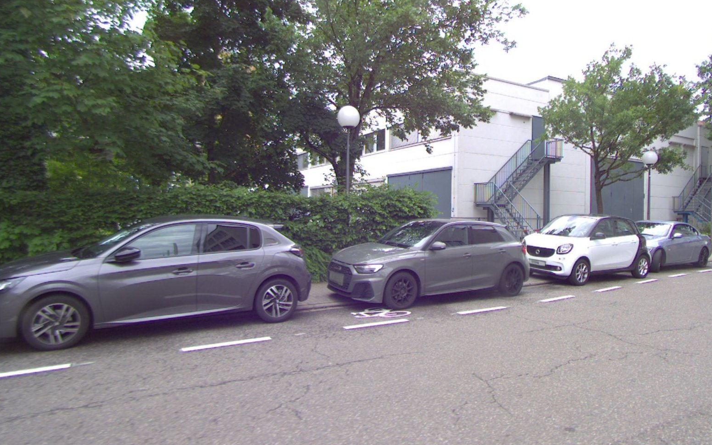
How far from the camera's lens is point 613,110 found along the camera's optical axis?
697 inches

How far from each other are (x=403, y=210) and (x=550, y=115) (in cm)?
1072

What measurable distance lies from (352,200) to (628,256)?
275 inches

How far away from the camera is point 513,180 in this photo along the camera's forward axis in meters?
21.7

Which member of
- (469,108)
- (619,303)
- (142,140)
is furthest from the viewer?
(469,108)

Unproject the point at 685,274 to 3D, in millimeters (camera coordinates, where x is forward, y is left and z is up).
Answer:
(10937, -8282, -1270)

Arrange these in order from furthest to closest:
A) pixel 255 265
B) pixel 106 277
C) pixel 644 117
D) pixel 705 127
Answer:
pixel 705 127 → pixel 644 117 → pixel 255 265 → pixel 106 277

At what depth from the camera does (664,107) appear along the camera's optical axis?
56.3 ft

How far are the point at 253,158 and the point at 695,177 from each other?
108 ft

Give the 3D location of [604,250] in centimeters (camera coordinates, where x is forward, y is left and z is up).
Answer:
(1031, -585, -63)

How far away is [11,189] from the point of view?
367 inches

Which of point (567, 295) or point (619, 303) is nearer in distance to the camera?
point (619, 303)

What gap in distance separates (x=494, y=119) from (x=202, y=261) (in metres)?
19.3

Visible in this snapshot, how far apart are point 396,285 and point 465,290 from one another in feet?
7.65

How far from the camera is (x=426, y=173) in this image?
2316cm

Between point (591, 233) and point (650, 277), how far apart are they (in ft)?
6.46

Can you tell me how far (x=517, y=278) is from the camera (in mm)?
8617

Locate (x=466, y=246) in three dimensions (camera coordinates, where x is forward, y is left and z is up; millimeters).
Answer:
(8064, -1999, -407)

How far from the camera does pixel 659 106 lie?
60.2ft

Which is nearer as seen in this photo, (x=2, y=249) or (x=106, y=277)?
(x=106, y=277)

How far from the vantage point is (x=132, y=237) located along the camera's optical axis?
228 inches

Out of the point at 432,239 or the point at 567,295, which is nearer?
the point at 432,239

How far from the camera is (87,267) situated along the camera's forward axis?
5460 millimetres
